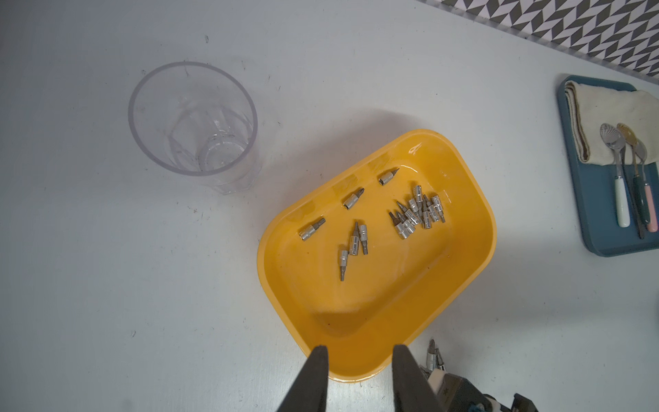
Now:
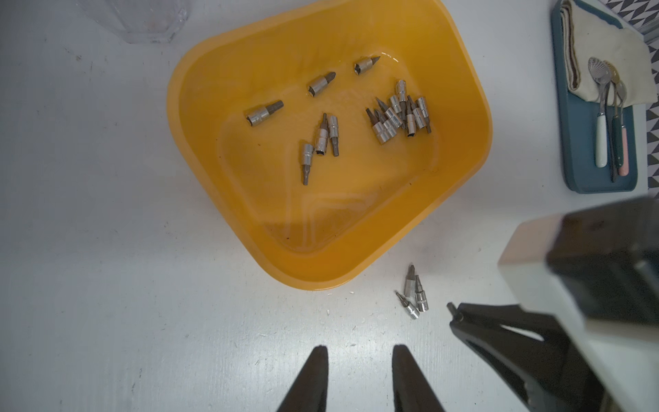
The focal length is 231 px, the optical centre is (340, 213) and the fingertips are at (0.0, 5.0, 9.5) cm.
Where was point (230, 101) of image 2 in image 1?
[289, 227]
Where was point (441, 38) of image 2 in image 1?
[445, 157]
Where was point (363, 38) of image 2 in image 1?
[385, 162]
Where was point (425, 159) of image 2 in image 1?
[441, 245]
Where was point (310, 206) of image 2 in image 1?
[346, 296]
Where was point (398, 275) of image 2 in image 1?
[422, 351]
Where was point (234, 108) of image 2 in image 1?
[291, 230]
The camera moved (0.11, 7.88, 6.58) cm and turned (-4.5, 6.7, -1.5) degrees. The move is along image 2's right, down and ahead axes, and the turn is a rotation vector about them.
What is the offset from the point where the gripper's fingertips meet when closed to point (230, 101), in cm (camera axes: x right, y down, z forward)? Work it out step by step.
Same point in image 1: (289, 227)
Lens distortion: small
With the camera's turn undone = (289, 227) rotated by (4.5, -6.7, 1.5) degrees = (260, 207)
Shift in y = 207 - 101 = 106 px
Pixels from centre = 207 - 213 = -6 px
Depth = (focal length × move down - pixels from centre × move ahead) / shift = (231 × 7.88 - (-6) × 6.58) / 106 = (1820.28 - (-39.48)) / 106 = 1859.76 / 106 = 17.5 cm
Right of the camera ≈ -8.3 cm
Down from the camera ≈ -8.0 cm
Offset = (right, down, depth) - fingertips = (-8.3, -8.0, 17.5) - (0.0, 5.0, 9.5) = (-8.3, -13.0, 8.0) cm
Would the fingertips close on that exact spot? no
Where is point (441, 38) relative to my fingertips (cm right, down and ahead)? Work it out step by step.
Same point in image 1: (445, 157)
Lens distortion: small
With the camera's turn undone = (445, 157) rotated by (4.5, -6.7, 1.5) degrees = (417, 143)
Shift in y = 143 - 38 = 105 px
Pixels from centre = 143 - 213 = -70 px
Depth = (focal length × move down - pixels from centre × move ahead) / shift = (231 × 7.88 - (-70) × 6.58) / 105 = (1820.28 - (-460.6)) / 105 = 2280.88 / 105 = 21.7 cm
Right of the camera ≈ 9.5 cm
Down from the camera ≈ -15.4 cm
Offset = (right, down, depth) - fingertips = (9.5, -15.4, 21.7) - (0.0, 5.0, 9.5) = (9.5, -20.4, 12.2) cm
Would the fingertips close on that exact spot? no
